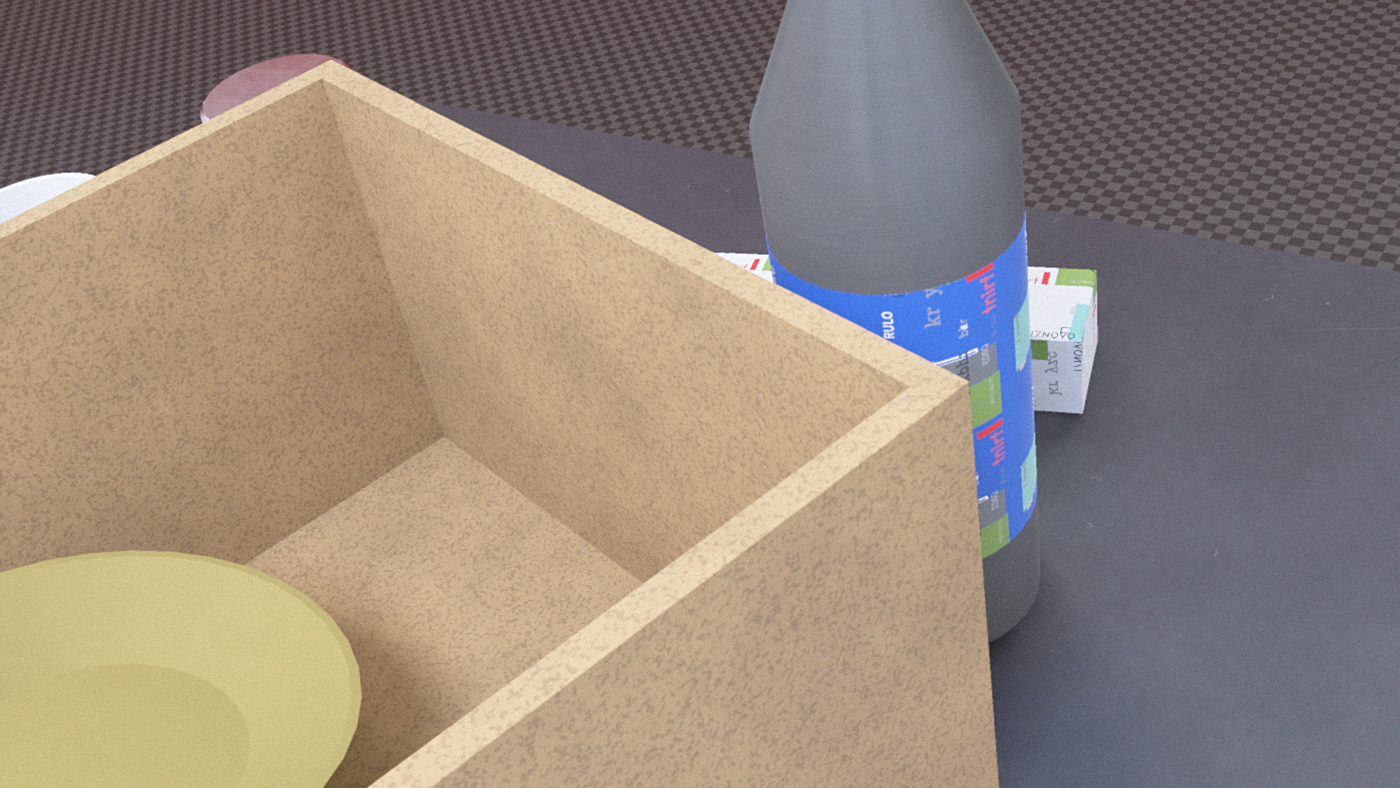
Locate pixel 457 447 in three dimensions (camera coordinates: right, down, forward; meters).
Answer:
(-0.100, 0.022, 0.664)

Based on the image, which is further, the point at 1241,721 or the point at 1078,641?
the point at 1078,641

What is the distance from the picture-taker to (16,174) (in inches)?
93.95

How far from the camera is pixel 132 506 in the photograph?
58.5 centimetres

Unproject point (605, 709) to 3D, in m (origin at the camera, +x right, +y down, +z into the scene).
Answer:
(-0.020, 0.066, 0.341)

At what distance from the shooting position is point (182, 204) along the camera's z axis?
552 millimetres

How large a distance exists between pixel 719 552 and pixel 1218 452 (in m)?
0.306

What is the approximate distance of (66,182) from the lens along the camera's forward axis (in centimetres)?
72.9

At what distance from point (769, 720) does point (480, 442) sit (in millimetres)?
283

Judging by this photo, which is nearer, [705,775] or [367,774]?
[705,775]

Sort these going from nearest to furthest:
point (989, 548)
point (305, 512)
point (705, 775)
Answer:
point (705, 775)
point (989, 548)
point (305, 512)

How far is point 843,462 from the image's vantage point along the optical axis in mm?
368

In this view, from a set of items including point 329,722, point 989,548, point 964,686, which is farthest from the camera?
point 989,548

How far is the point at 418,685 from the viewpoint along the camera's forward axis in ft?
1.852

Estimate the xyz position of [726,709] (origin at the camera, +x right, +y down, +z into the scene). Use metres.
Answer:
(0.006, 0.072, 0.370)

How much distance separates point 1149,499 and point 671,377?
20.2 centimetres

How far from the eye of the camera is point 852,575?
1.256 feet

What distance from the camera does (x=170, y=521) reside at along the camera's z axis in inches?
23.57

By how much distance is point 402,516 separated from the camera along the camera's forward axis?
63.6cm

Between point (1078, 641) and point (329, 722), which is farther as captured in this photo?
point (1078, 641)

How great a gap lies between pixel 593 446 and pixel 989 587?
0.141 meters

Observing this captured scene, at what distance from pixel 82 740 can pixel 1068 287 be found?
38.5 centimetres

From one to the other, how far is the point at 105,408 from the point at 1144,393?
15.13 inches
